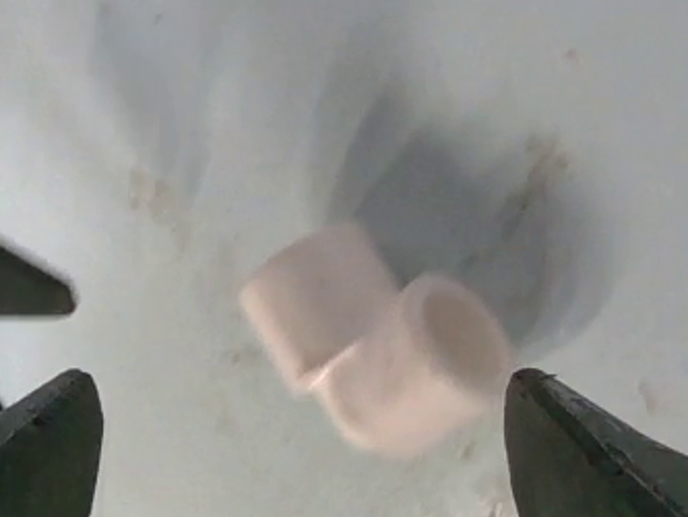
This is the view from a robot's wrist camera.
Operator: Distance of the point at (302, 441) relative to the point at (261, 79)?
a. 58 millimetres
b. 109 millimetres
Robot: b
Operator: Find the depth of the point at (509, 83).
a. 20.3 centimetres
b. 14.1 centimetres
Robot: a
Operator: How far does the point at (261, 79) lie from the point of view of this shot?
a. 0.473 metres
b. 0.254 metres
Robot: b
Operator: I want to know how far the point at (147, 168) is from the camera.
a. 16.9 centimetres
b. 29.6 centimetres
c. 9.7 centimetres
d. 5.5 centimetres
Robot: b
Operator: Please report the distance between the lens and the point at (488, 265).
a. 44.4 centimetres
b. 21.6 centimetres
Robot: b
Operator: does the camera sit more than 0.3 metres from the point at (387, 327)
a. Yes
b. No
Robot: b
